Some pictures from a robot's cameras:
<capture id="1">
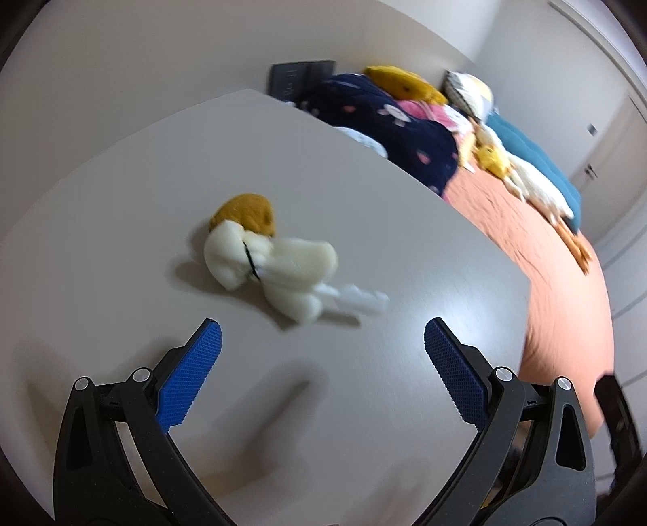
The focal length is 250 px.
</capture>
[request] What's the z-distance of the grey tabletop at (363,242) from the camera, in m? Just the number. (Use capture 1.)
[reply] 0.200
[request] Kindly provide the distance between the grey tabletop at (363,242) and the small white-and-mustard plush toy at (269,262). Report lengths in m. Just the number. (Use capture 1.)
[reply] 0.090
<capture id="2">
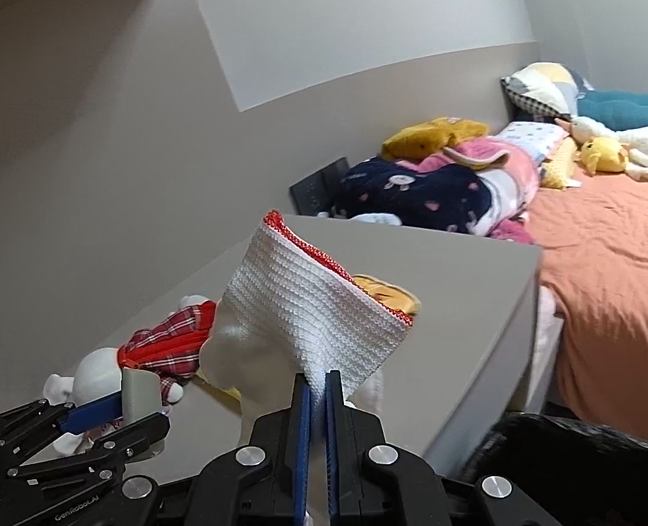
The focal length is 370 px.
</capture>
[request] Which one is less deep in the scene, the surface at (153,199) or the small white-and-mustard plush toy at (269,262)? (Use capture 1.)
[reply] small white-and-mustard plush toy at (269,262)
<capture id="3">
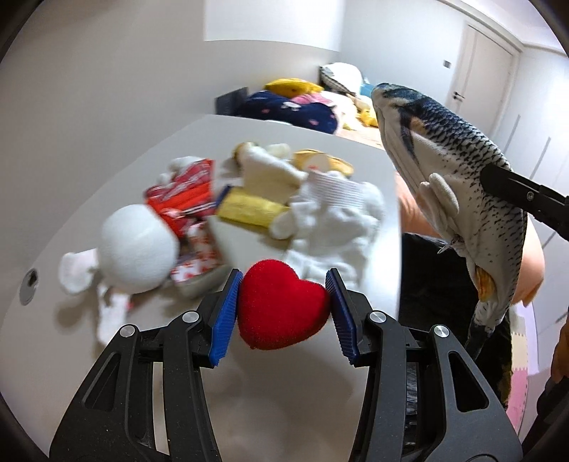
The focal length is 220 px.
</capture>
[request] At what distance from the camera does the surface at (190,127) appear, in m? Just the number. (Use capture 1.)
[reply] 0.240
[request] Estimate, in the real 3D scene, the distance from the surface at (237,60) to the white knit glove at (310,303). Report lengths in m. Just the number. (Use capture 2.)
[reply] 0.636
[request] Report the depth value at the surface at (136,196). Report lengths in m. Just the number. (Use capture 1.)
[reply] 0.173
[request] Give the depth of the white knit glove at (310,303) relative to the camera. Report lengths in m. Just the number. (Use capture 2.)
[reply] 0.124
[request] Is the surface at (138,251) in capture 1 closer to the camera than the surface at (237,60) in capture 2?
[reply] Yes.
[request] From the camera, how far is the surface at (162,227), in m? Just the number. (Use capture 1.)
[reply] 0.164
